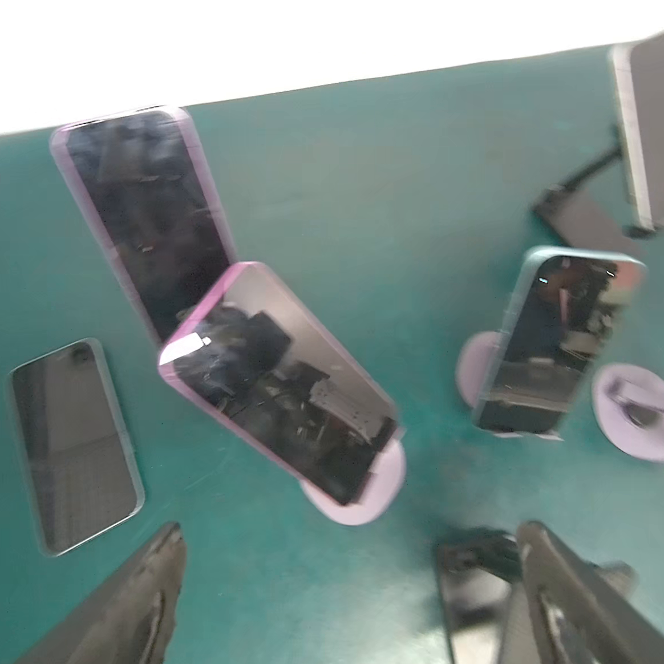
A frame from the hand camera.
distance, fingertips to the pink-edged phone at column 278, row 385: 12.6 cm.
distance, fingertips to the flat phone at column 73, row 444: 30.7 cm.
